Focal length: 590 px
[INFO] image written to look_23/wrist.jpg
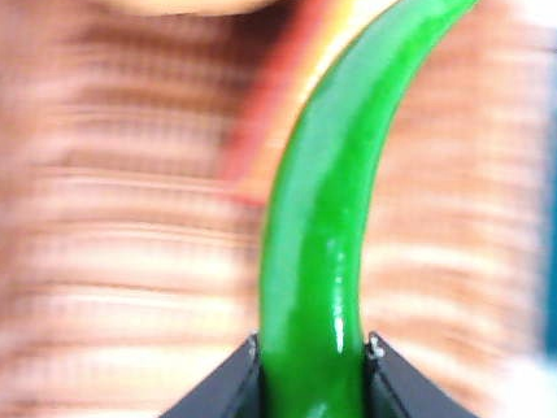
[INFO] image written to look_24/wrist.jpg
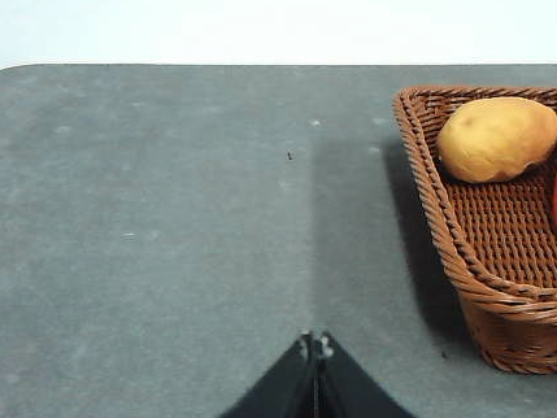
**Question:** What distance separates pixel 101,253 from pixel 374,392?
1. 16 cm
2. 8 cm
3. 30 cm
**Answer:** 3. 30 cm

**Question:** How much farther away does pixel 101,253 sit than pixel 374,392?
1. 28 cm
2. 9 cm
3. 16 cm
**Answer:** 1. 28 cm

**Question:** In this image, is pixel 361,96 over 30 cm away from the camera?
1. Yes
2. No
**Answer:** 1. Yes

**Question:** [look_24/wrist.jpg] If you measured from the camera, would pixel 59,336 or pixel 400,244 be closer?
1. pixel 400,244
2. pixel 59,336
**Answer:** 2. pixel 59,336

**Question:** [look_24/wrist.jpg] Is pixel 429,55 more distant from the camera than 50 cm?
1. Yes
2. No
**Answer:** 1. Yes

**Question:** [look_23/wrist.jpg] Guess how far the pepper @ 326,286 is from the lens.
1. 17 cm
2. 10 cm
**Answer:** 2. 10 cm

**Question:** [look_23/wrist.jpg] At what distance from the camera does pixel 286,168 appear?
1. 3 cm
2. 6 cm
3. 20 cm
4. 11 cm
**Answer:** 4. 11 cm

